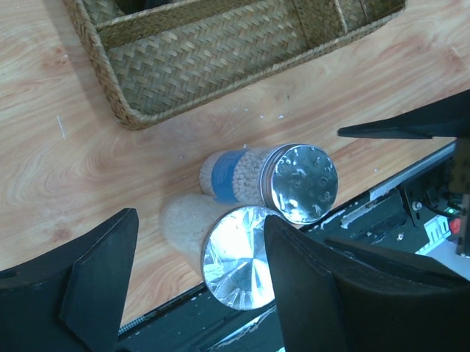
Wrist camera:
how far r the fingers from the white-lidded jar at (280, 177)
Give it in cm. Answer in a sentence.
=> Measured at the fingertips, my distance to the white-lidded jar at (280, 177) is 8.5 centimetres.
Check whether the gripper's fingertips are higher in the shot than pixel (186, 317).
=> Yes.
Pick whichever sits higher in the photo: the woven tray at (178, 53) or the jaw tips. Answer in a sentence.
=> The woven tray at (178, 53) is higher in the photo.
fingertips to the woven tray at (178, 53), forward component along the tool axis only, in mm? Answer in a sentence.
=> The gripper's remaining advance to be level with the woven tray at (178, 53) is 238 millimetres.
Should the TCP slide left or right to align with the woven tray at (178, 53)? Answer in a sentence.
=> Measured against the claw, the woven tray at (178, 53) lies left.
